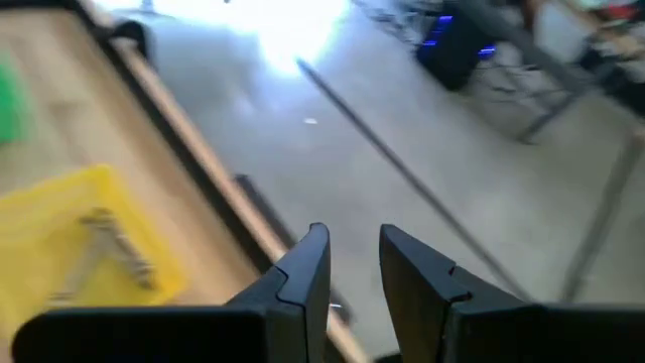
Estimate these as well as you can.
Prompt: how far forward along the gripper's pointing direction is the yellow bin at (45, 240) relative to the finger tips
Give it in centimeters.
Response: 17.6 centimeters or so.

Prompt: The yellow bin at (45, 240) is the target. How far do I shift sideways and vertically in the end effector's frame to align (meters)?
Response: It's 0.284 meters left and 0.107 meters down.

